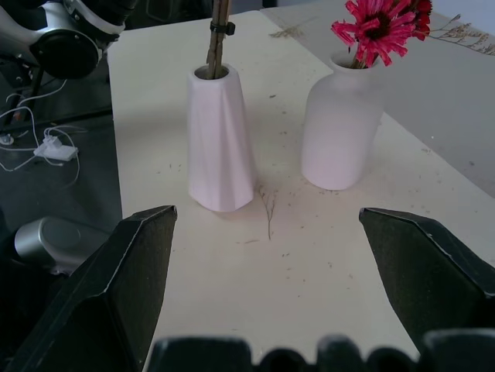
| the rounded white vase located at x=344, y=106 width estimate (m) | 0.07 |
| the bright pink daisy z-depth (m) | 0.22 |
